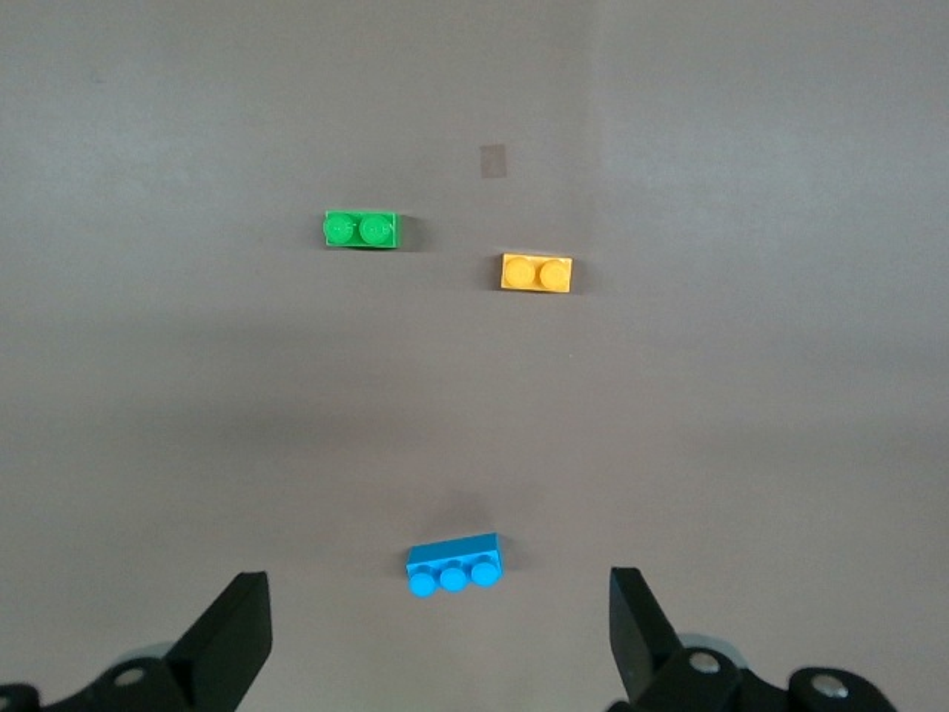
Question: Cropping in from just one edge, from which edge, bottom or top, would the green brick seen at [347, 229] survive longer than the block seen at [447, 564]?
Answer: bottom

Question: If someone said the camera shows the green brick seen at [347, 229] on the gripper's right, would you agree or disagree?
Answer: disagree

